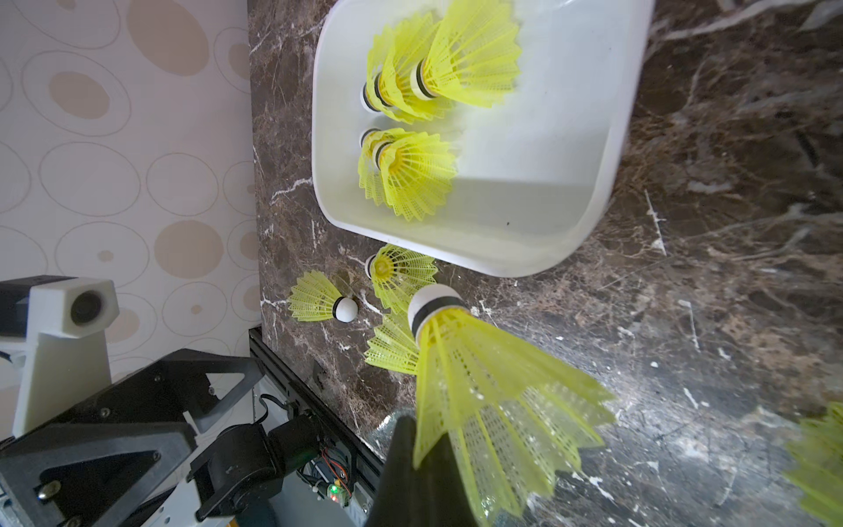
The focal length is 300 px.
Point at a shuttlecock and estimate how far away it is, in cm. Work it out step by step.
Location: (317, 302)
Endpoints: (322, 320), (323, 273)
Size in pixels = √((323 - 322)² + (320 - 273)²) = 47 px
Physical size ≈ 5.6 cm
Distance = focal length × physical size / size in pixels = 300 × 5.6 / 47 = 35.7 cm
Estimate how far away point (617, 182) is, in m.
0.172
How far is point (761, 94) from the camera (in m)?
0.132
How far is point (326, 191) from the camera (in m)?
0.271
